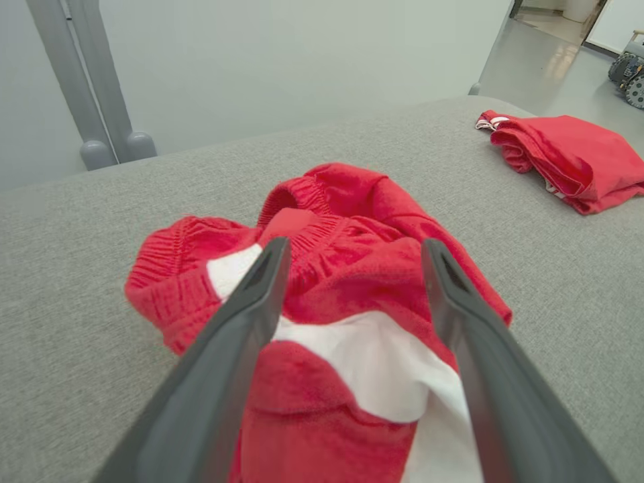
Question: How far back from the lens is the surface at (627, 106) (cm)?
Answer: Approx. 223.1 centimeters.

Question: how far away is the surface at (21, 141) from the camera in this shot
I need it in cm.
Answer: Approx. 48.0 centimeters.

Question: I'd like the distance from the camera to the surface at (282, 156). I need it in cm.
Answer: Approx. 33.4 centimeters.

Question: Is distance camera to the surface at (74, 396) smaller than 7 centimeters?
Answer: Nope.

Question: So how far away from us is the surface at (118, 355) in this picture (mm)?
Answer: Approx. 176 millimeters.

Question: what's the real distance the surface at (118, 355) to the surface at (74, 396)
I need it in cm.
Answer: Approx. 2.5 centimeters.

